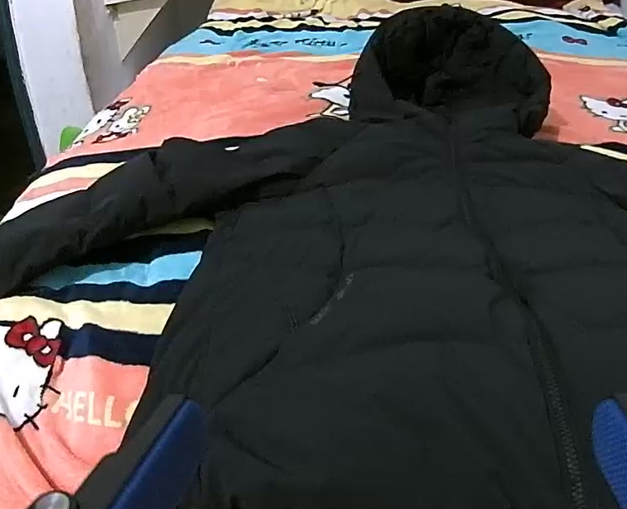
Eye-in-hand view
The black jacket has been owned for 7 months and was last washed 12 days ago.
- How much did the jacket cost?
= The photo can't show its price
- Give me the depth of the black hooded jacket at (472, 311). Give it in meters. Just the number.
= 0.328
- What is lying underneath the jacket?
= A colorful Hello Kitty blanket
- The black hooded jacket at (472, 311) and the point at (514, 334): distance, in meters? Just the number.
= 0.035
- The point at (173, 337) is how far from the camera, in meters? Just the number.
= 0.368
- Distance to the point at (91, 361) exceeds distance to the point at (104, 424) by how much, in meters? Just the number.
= 0.052
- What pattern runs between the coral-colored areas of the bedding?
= Stripes in blue, yellow and dark navy
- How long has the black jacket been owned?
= 7 months
